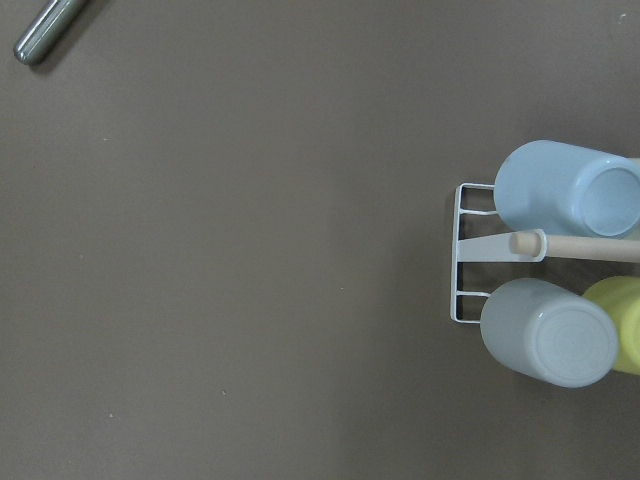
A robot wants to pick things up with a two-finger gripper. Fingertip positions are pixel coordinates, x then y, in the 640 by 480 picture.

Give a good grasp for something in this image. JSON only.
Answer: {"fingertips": [[514, 391], [589, 285]]}

